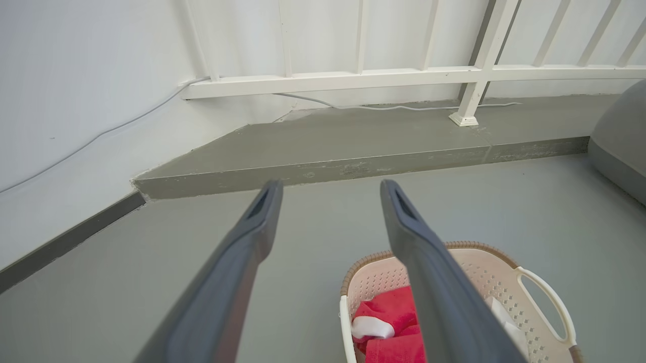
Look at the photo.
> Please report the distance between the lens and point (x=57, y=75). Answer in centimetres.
43.3 centimetres.
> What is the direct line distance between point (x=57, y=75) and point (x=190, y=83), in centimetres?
25.8 centimetres.
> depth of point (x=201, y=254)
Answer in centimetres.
55.9 centimetres.
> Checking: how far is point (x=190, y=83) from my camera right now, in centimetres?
63.2 centimetres.
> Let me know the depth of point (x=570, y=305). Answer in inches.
18.0 inches.
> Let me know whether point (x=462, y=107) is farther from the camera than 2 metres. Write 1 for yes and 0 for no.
0
